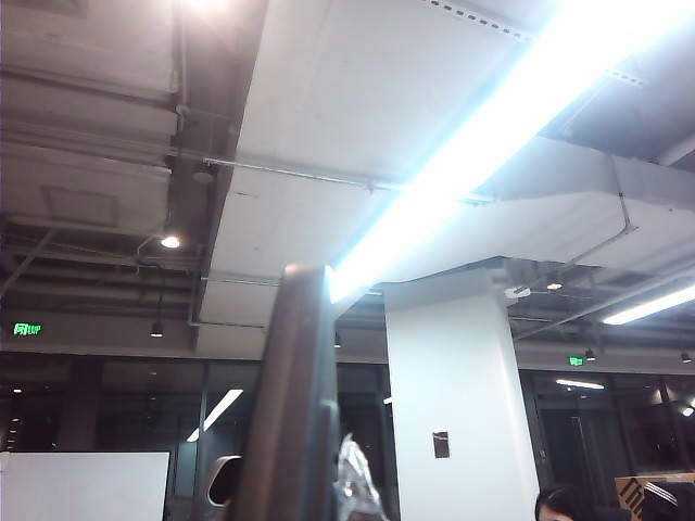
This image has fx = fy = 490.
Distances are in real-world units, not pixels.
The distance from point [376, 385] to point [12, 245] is 3.38 m.
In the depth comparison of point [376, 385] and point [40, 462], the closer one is point [40, 462].
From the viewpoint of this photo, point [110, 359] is 4.70 m away.
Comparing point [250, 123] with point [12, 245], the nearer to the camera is point [250, 123].
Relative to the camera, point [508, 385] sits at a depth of 3.61 m.
